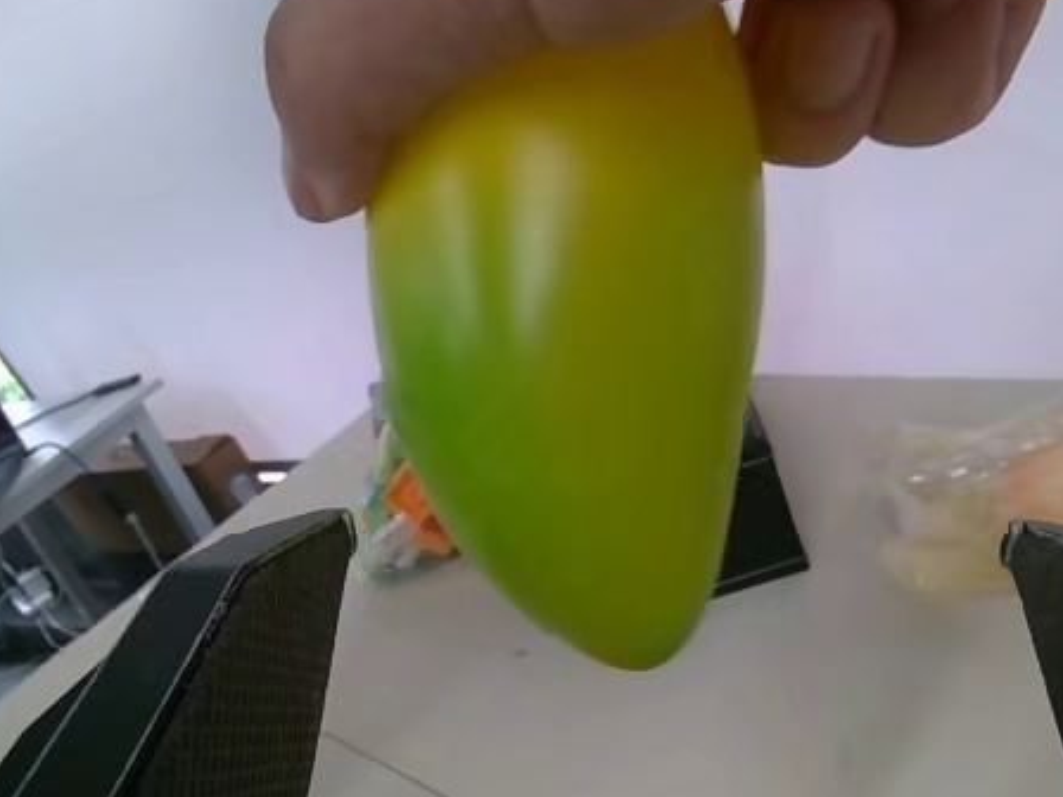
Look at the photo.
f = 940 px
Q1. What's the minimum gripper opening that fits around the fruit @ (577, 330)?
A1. 0.048 m

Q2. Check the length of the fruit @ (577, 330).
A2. 0.070 m

